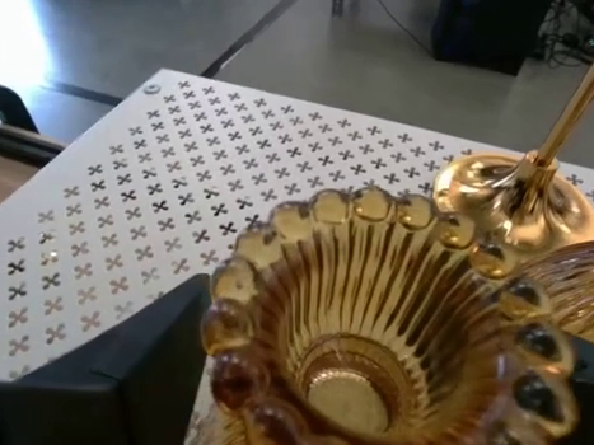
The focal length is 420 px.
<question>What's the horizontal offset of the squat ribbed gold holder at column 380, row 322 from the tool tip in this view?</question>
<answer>For the squat ribbed gold holder at column 380, row 322: 0.011 metres to the right.</answer>
